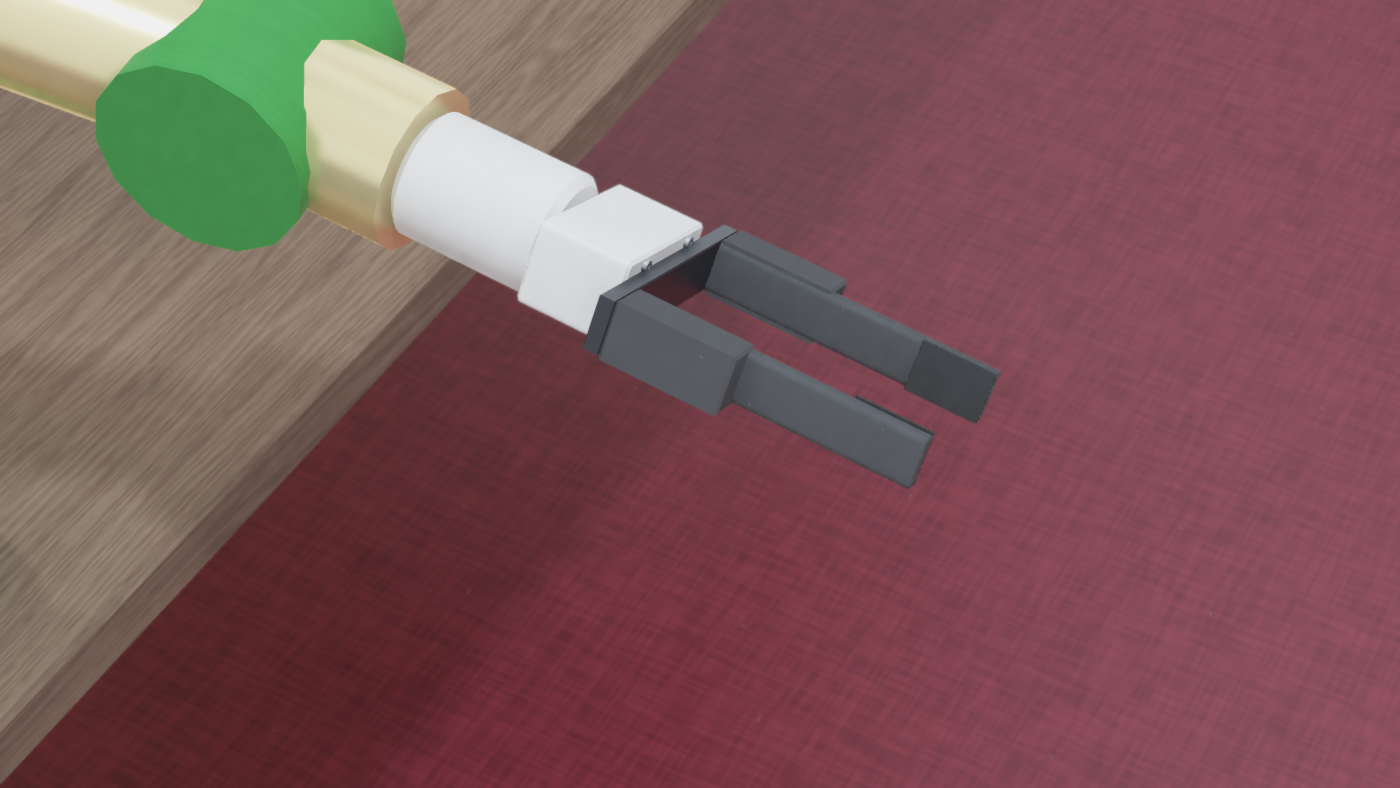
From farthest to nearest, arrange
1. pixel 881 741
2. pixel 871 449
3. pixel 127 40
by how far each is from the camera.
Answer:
pixel 881 741 > pixel 127 40 > pixel 871 449

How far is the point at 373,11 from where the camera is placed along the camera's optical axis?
84.6 centimetres

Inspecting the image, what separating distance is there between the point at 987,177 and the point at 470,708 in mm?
767

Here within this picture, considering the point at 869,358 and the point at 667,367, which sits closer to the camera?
the point at 667,367

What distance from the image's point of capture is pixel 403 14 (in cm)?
134.9

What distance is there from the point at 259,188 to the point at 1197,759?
1.18 metres

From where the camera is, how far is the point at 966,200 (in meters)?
2.27

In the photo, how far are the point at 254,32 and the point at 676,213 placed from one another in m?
0.15

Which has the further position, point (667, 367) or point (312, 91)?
point (312, 91)

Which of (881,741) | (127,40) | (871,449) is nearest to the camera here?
(871,449)

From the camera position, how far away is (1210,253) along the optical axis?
221.7cm

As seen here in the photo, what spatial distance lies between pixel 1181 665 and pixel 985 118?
68.2 cm

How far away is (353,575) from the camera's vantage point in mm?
1952

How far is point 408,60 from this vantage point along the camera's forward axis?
1.32 metres

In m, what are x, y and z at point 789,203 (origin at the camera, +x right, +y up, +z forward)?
(0.083, 0.177, 2.272)

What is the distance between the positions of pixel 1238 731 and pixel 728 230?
1.11 metres

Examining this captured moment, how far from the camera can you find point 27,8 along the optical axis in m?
0.80

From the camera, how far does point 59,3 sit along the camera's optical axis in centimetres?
80.5

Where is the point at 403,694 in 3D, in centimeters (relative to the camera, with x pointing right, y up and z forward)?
(-22.7, -23.0, 186.7)

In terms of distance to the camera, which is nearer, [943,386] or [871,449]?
[871,449]

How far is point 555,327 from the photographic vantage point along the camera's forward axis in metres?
2.16

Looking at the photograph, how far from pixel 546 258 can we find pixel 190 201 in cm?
13.6

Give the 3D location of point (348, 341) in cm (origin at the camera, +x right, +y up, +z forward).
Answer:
(-16.8, 2.5, 116.3)
